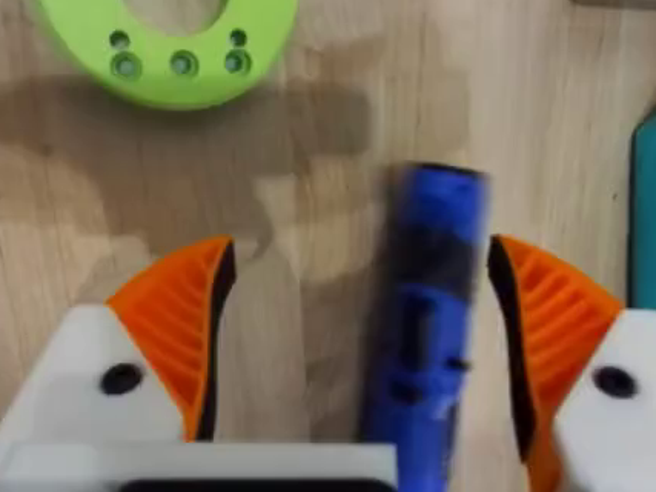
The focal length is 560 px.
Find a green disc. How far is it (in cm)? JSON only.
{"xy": [169, 71], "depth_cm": 19.7}
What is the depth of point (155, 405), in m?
0.138
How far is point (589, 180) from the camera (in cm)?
31.6
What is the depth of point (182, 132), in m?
0.224
